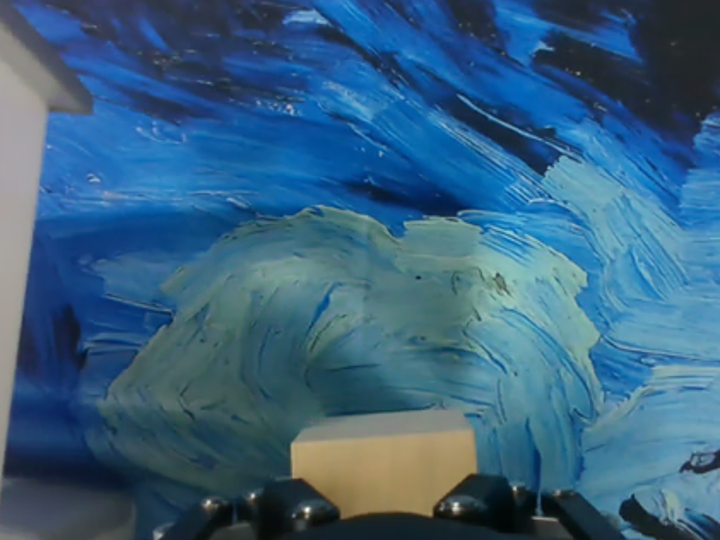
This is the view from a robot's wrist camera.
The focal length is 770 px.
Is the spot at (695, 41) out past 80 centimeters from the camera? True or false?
False

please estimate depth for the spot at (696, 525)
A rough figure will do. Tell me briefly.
Close to 34 centimeters.

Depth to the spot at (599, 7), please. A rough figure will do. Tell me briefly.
Close to 37 centimeters.

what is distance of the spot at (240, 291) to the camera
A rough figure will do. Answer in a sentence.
The camera is 36 centimeters from the spot at (240, 291).

